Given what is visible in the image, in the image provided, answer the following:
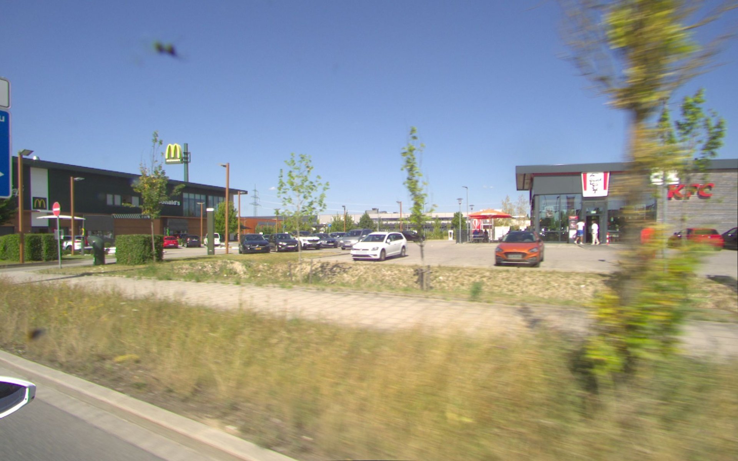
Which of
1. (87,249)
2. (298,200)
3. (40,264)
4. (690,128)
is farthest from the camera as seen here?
(87,249)

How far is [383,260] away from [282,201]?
6.95 metres

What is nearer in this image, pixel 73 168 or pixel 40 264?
pixel 40 264

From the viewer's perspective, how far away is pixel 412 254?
24.4 meters

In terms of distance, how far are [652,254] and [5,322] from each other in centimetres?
796

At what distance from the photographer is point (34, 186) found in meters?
41.9

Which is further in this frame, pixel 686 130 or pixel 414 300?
pixel 686 130

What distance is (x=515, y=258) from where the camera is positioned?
51.6 ft

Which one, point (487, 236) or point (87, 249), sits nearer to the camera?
point (87, 249)

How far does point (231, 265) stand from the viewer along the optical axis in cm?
1839

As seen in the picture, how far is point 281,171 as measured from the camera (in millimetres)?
15182

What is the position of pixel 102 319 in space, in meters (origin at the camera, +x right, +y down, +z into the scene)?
(-4.56, 1.35, 6.43)

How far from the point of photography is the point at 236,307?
675 cm

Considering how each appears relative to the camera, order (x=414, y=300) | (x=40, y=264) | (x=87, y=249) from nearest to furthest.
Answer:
(x=414, y=300) < (x=40, y=264) < (x=87, y=249)

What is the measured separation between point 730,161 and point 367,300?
33.3m

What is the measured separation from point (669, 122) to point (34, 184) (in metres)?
55.8

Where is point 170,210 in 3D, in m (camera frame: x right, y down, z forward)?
(-30.80, -4.01, 58.23)

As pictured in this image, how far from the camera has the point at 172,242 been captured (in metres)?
44.7

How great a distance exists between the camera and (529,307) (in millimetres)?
6978

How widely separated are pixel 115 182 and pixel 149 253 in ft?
131

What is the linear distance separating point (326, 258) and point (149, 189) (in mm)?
9448

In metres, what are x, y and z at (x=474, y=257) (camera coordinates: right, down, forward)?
(6.11, 1.09, 21.89)

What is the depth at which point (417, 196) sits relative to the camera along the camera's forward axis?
37.3 ft
